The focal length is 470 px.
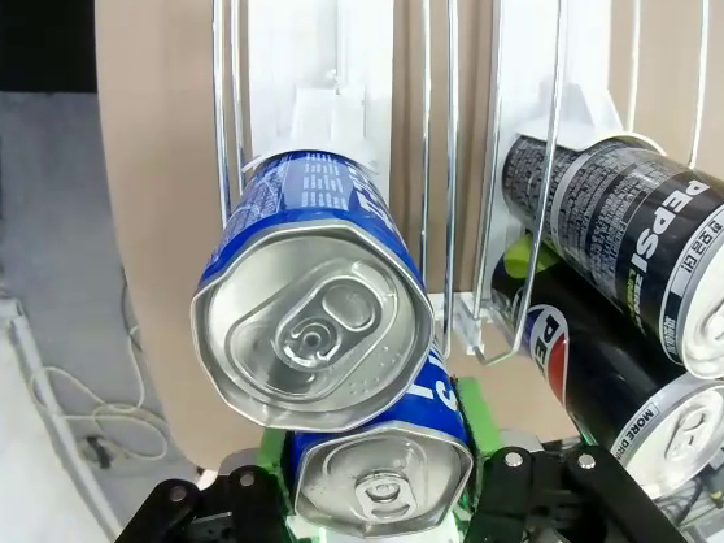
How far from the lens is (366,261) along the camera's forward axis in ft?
0.311

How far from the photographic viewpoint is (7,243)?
42.96 inches

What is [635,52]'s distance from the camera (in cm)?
20.8

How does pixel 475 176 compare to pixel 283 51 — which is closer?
pixel 283 51

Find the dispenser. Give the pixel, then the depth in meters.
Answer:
(332,22), 0.191 meters

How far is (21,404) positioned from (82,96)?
957mm

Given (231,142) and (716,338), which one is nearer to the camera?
(716,338)

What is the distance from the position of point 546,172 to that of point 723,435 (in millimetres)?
126

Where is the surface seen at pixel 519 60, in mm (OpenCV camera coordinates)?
(76, -101, 203)

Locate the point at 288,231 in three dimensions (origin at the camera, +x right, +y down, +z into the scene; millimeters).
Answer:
(-15, -8, 93)

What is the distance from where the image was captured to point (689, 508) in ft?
2.200

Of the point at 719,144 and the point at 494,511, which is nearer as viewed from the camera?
the point at 494,511

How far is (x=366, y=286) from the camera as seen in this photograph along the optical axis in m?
0.096

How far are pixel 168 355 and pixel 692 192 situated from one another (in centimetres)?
27.3

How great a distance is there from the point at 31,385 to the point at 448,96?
5.149 ft

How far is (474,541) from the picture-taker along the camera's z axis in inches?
3.02

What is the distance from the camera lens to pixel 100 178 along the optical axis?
1061mm

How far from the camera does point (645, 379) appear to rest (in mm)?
131
